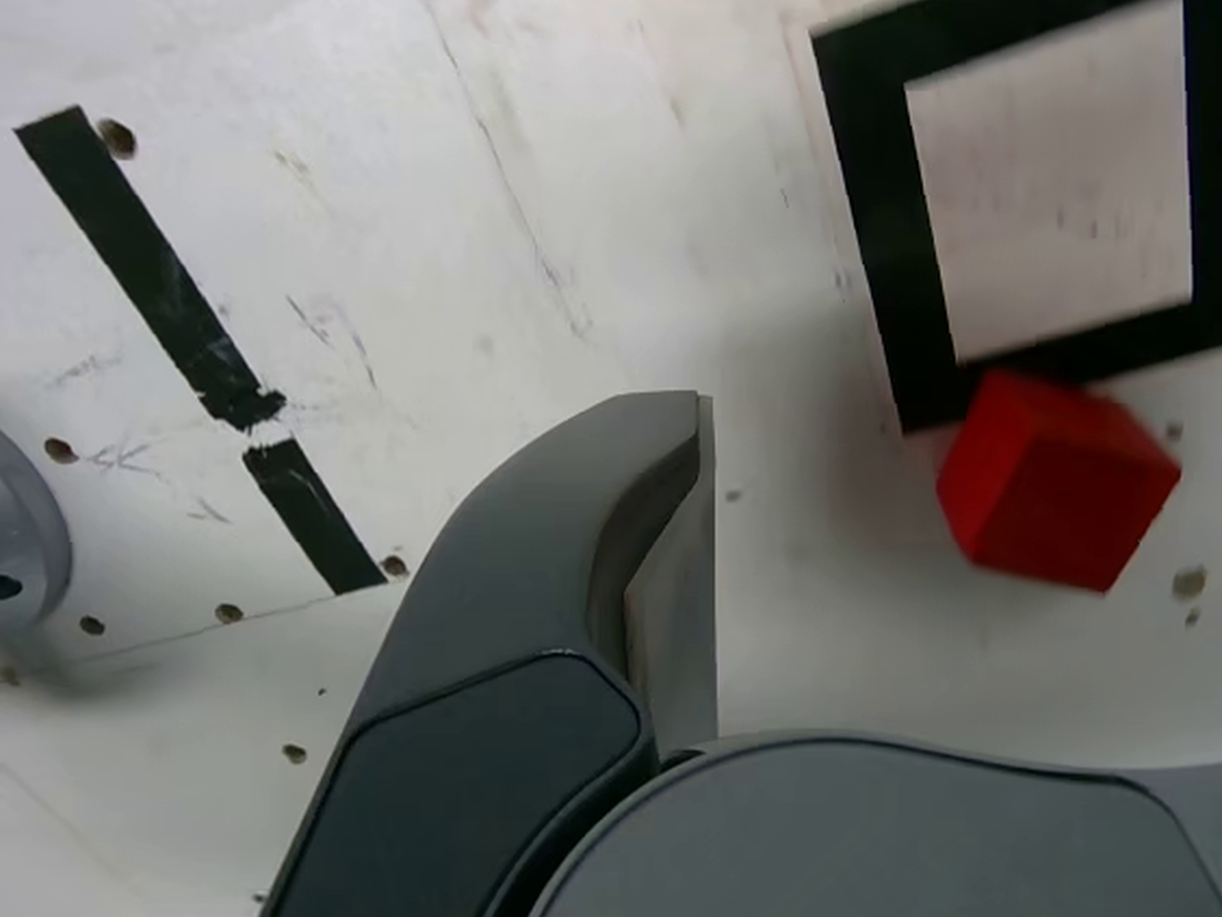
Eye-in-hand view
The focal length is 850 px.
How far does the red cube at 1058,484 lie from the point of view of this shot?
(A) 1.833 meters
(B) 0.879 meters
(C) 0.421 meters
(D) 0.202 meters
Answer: D
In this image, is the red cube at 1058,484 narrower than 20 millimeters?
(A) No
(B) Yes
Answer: A
